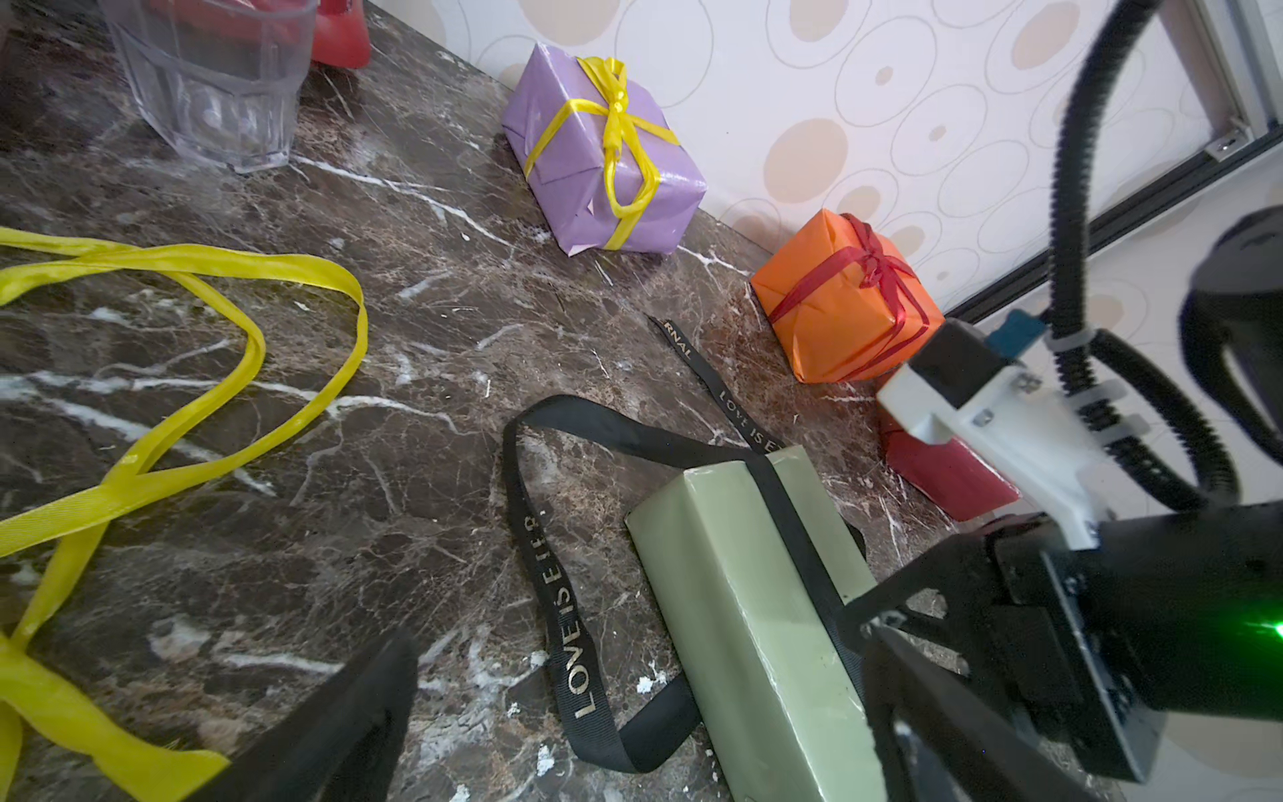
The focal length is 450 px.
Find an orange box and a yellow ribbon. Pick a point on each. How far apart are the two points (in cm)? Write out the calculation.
Orange box: at (852, 313), depth ≈ 44.5 cm
Yellow ribbon: at (608, 73), depth ≈ 38.1 cm
Offset across the image ≈ 29.8 cm
Depth offset = 44.5 - 38.1 = 6.4 cm
Distance = √(offset across the image² + depth offset²) = √(29.8² + 6.4²) = 30.5 cm
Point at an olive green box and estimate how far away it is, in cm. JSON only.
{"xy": [782, 708], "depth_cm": 21.2}
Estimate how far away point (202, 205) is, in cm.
23.5
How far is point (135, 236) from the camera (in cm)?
21.2
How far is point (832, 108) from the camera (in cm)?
52.9
